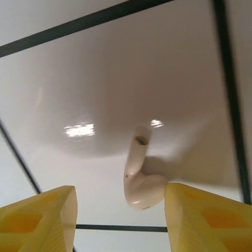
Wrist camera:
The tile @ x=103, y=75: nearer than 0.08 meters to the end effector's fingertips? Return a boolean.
true
